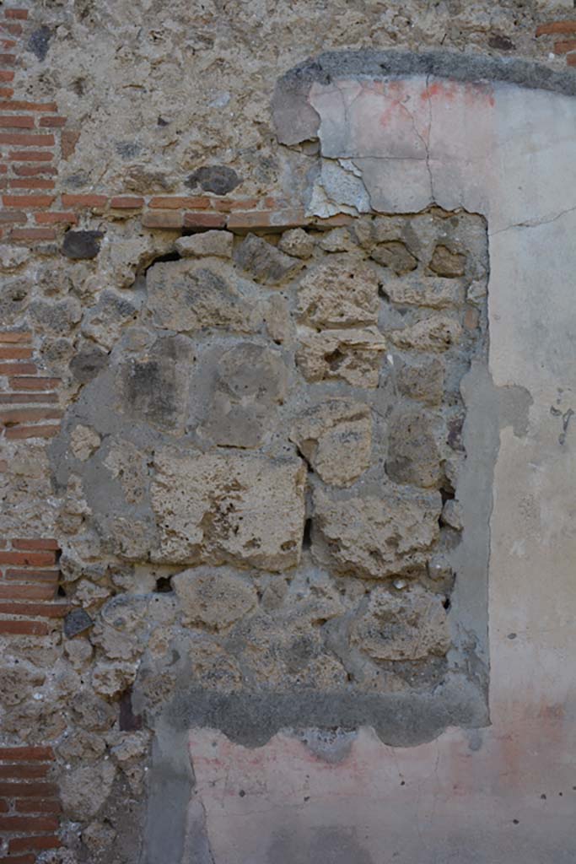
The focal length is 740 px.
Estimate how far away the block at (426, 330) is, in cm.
237.5
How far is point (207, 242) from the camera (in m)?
2.467
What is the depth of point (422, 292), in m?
2.328
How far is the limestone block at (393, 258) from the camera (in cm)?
238.0
